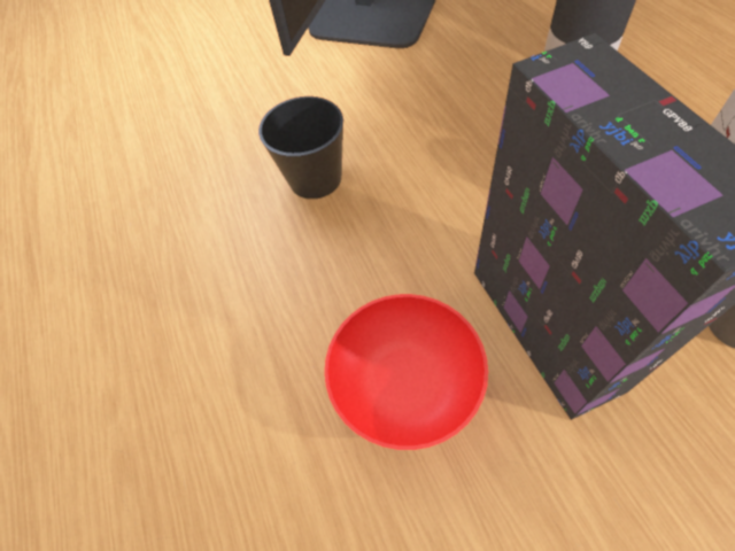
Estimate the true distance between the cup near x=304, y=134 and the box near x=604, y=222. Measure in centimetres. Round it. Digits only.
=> 38
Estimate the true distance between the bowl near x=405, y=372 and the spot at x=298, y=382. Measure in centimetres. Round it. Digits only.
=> 10
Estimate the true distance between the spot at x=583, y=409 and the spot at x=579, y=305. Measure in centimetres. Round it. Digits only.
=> 11
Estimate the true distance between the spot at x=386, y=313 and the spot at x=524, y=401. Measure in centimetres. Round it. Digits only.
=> 14
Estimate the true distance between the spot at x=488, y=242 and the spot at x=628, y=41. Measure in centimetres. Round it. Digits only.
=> 44
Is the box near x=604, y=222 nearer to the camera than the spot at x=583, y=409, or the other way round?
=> box near x=604, y=222
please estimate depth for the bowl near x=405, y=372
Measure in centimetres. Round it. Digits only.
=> 42
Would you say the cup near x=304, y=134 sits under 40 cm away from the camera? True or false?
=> false
